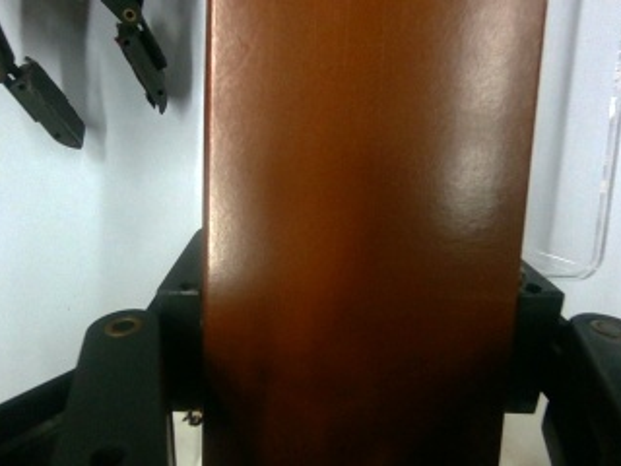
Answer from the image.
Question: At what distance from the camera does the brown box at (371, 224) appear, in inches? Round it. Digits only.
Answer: 3

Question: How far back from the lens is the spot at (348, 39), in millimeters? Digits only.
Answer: 64

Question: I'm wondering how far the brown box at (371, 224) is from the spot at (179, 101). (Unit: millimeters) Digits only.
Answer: 195

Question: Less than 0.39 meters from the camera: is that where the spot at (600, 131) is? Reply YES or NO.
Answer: YES

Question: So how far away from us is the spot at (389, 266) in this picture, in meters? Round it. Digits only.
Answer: 0.07

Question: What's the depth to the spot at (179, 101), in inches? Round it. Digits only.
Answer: 9

